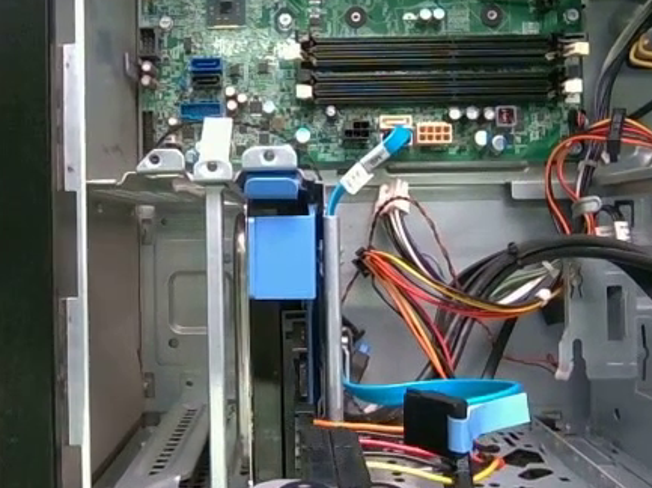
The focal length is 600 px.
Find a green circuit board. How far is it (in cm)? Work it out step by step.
Position in the image: (231, 5)
Edge pixels: (143, 10), (581, 10)
Span in the image = 581 − 143 = 438 px
Physical span ≈ 24.3 cm
Depth = focal length × physical span ÷ span in the image = 600 × 24.3 ÷ 438 = 33.3 cm
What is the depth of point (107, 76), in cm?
28.6
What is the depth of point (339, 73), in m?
0.327
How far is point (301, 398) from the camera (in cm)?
19.3
